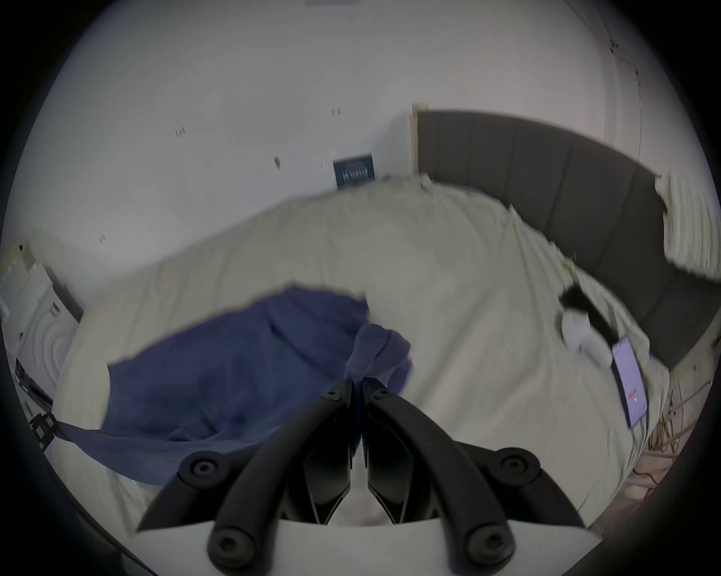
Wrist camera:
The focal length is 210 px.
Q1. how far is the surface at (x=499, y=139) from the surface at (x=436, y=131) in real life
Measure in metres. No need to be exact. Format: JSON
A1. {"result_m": 0.29}

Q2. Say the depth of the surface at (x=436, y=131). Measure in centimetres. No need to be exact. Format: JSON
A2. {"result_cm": 61}

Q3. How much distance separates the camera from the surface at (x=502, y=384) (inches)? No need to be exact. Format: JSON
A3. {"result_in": 8}

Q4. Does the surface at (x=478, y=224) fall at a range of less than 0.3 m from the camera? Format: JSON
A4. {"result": false}

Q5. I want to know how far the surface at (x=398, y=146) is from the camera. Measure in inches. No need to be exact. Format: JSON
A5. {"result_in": 32}

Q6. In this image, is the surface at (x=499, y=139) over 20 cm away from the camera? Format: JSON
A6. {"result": true}

